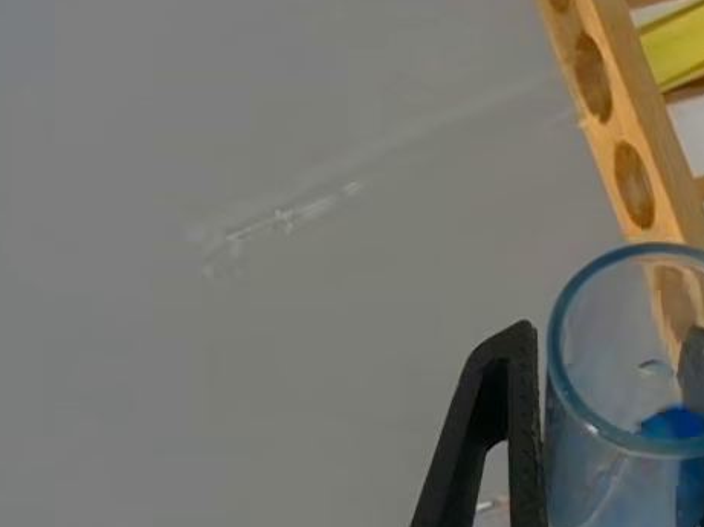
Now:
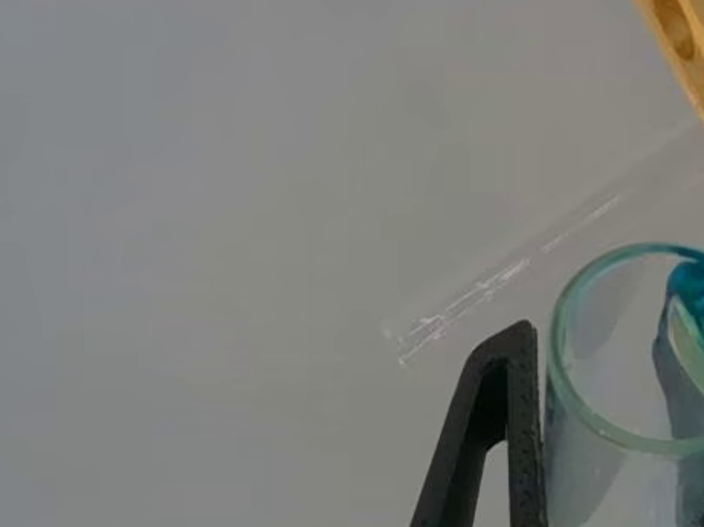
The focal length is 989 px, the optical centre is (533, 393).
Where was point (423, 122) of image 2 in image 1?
[272, 51]
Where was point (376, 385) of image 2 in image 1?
[178, 320]
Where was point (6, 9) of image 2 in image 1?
out of view
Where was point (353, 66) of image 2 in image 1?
out of view
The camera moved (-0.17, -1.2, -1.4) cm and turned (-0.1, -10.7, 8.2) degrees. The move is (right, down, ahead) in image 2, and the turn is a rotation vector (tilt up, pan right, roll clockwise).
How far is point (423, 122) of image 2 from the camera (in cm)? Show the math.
Match in image 1: (272, 51)
Lens distortion: small
Without the rotation = (272, 51) rotated by (0.1, 10.7, -8.2) degrees = (418, 87)
Disparity in y = 87 - 122 = -35 px
Pixels from centre = 87 - 393 = -306 px
Depth = (focal length * move down - pixels from centre * move ahead) / disparity = (989 * (-1.2) - (-306) * (-1.4)) / (-35) = (-1186.8 - 428.4) / (-35) = -1615.2 / (-35) = 46.1 cm
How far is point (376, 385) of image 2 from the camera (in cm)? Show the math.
Match in image 1: (178, 320)
Lens distortion: small
Without the rotation = (178, 320) rotated by (0.1, 10.7, -8.2) degrees = (369, 358)
Disparity in y = 358 - 385 = -27 px
Pixels from centre = 358 - 393 = -35 px
Depth = (focal length * move down - pixels from centre * move ahead) / disparity = (989 * (-1.2) - (-35) * (-1.4)) / (-27) = (-1186.8 - 49) / (-27) = -1235.8 / (-27) = 45.8 cm
